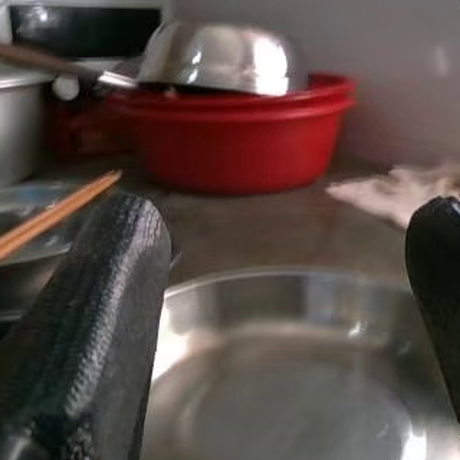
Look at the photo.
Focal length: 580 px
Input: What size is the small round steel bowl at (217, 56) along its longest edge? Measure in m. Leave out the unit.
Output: 0.177
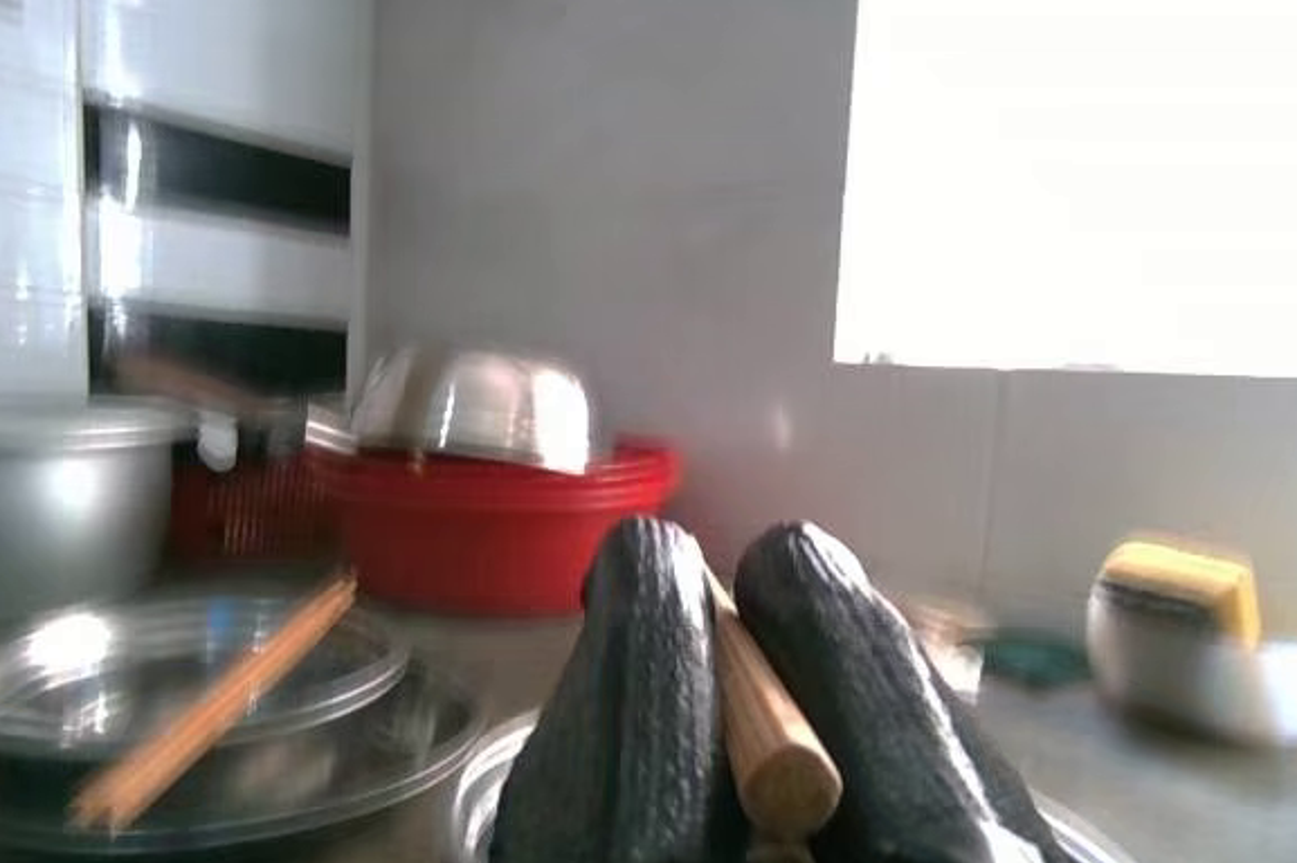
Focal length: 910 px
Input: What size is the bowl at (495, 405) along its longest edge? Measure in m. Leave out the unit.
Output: 0.168
